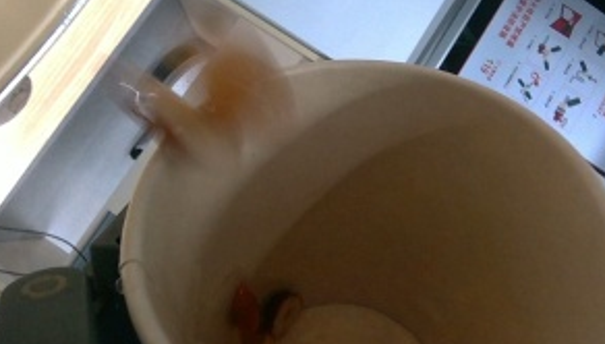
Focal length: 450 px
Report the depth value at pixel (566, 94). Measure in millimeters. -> 1479mm
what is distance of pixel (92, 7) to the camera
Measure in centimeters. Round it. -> 37cm
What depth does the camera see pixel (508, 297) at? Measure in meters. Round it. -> 0.09m
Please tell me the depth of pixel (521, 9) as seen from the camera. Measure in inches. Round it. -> 59in
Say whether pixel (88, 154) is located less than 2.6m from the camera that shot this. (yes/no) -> Yes
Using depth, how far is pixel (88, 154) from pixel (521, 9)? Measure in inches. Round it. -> 67in
